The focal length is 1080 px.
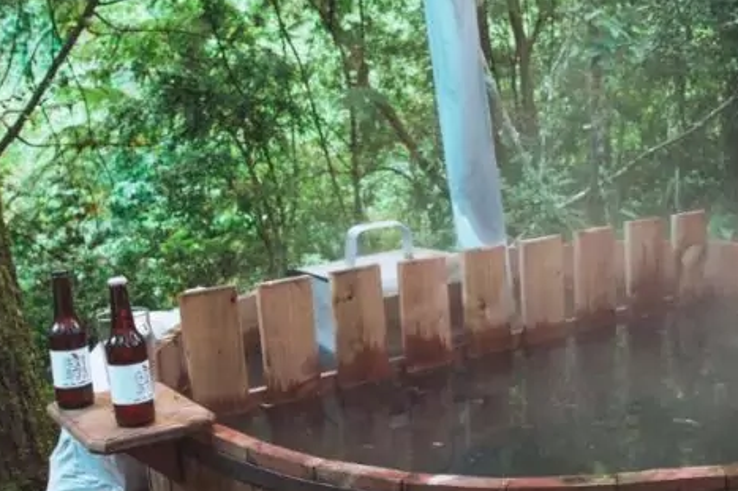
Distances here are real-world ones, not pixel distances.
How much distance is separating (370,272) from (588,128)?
3.05 m

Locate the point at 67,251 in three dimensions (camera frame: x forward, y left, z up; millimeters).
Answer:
(6133, 1629, -40)

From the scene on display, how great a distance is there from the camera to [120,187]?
6746mm

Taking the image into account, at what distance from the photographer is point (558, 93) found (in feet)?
19.6

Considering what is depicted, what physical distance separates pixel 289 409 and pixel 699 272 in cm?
170

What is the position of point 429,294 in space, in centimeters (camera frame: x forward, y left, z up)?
(327, -18, -15)

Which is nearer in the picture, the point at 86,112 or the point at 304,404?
the point at 304,404

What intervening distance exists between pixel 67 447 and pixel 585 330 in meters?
1.68

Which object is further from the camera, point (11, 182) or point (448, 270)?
point (11, 182)

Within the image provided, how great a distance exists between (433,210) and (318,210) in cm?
83

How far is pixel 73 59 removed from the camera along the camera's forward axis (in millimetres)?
6899

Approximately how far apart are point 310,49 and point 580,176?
2098 mm

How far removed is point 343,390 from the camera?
10.4 feet

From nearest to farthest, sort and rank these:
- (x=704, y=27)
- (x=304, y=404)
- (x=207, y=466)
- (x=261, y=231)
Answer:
(x=207, y=466) < (x=304, y=404) < (x=704, y=27) < (x=261, y=231)

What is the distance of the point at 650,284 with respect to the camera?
383 cm

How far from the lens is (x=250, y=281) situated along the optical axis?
6.73 meters

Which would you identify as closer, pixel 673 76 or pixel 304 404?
pixel 304 404

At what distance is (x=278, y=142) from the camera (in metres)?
6.92

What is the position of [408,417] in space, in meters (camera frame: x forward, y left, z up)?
(2.93, -0.11, -0.47)

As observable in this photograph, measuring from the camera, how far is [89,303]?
18.4ft

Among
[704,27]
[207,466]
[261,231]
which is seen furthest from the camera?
[261,231]

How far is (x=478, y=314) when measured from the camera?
3.40 meters

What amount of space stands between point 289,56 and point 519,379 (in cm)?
438
